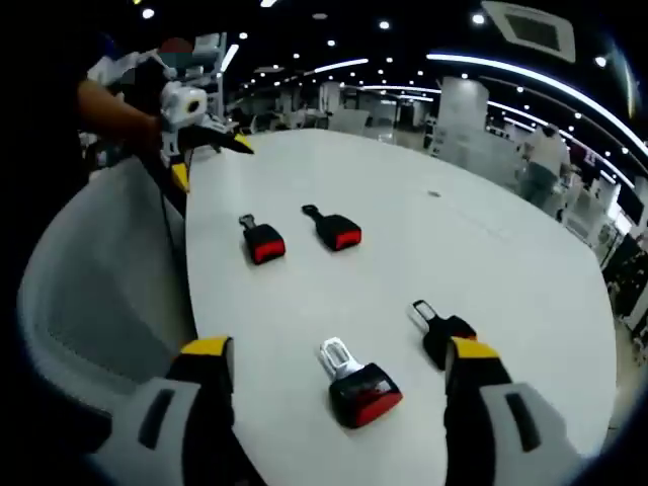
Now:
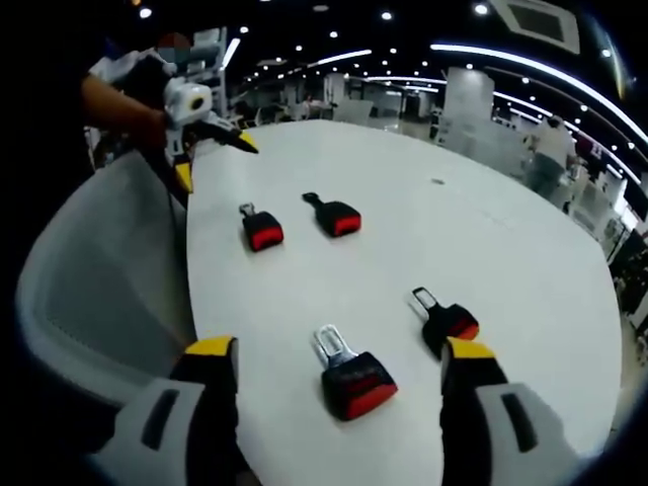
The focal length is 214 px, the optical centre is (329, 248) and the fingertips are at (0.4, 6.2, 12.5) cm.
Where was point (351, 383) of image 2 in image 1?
[359, 393]
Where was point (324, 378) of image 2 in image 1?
[332, 389]
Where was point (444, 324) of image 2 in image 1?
[444, 335]
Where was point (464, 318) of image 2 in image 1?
[462, 329]
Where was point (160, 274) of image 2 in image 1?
[160, 285]
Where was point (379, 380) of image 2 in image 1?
[385, 389]
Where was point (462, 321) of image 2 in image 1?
[460, 332]
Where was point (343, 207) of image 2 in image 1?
[343, 220]
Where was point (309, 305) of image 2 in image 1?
[313, 318]
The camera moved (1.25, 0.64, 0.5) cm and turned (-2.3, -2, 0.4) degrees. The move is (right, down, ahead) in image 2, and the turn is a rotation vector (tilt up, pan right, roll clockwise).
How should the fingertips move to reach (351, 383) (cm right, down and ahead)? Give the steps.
In image 1: (359, 393)
Lens distortion: too large to triangulate
Estimated depth ~ 13.4 cm
Right of the camera ~ 1.6 cm
Down from the camera ~ 9.9 cm
From the fingertips = (right, down, depth) - fingertips = (1.6, 9.9, 13.4) - (0.4, 6.2, 12.5) = (1.2, 3.7, 0.9) cm
Would closing now pinch that exact spot? no
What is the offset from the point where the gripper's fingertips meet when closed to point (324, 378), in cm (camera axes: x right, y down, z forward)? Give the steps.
In image 1: (332, 389)
Lens distortion: too large to triangulate
Estimated depth ~ 14.3 cm
Right of the camera ~ -0.4 cm
Down from the camera ~ 10.0 cm
From the fingertips = (right, down, depth) - fingertips = (-0.4, 10.0, 14.3) - (0.4, 6.2, 12.5) = (-0.8, 3.8, 1.8) cm
Would closing now pinch that exact spot? no
